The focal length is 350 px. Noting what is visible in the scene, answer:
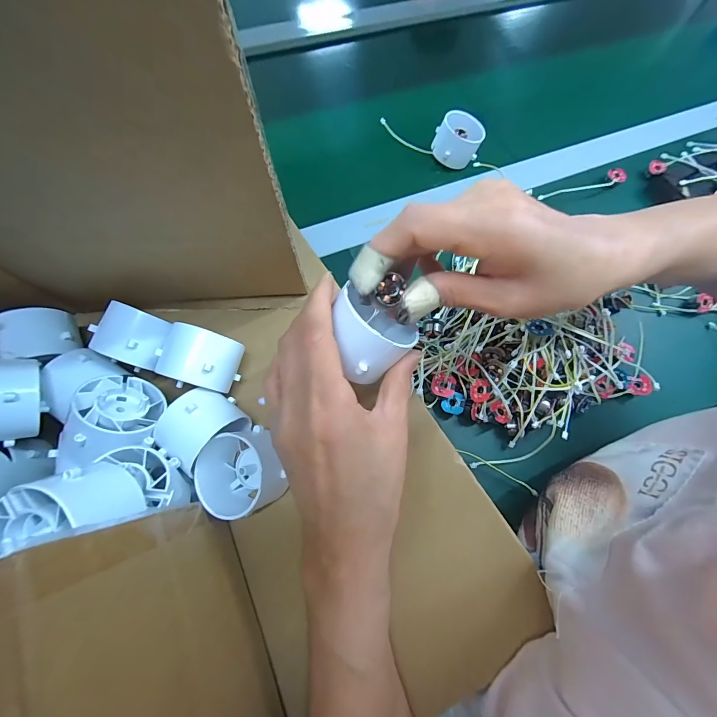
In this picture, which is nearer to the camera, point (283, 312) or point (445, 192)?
point (283, 312)

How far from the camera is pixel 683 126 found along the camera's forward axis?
466 millimetres

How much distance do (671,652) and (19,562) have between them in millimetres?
219

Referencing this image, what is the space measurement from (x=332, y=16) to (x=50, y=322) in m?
1.160

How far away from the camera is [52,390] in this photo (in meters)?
0.222

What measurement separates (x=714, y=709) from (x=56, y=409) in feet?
1.113

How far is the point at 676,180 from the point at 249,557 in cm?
58.2

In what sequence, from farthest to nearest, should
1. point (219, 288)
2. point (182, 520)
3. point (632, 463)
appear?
point (219, 288), point (632, 463), point (182, 520)

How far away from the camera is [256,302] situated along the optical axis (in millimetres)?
274

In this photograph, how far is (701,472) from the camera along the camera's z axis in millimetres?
193

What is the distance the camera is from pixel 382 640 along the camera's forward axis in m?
0.163

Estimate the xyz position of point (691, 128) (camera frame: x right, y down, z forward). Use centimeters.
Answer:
(44.5, -30.8, 46.2)

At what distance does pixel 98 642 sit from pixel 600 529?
0.246m

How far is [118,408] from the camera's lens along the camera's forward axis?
0.215 meters

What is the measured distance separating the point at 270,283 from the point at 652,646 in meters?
0.289

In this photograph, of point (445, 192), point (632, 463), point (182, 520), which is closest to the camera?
point (182, 520)

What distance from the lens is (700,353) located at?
35.6 cm

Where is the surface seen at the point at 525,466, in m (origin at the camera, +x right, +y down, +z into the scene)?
(0.143, 0.093, 0.296)

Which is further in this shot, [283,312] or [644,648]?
[283,312]

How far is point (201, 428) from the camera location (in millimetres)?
209

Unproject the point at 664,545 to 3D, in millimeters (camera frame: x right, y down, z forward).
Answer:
(138, 84, 156)

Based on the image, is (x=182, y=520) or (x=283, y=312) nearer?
(x=182, y=520)

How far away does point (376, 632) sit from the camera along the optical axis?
6.33 inches
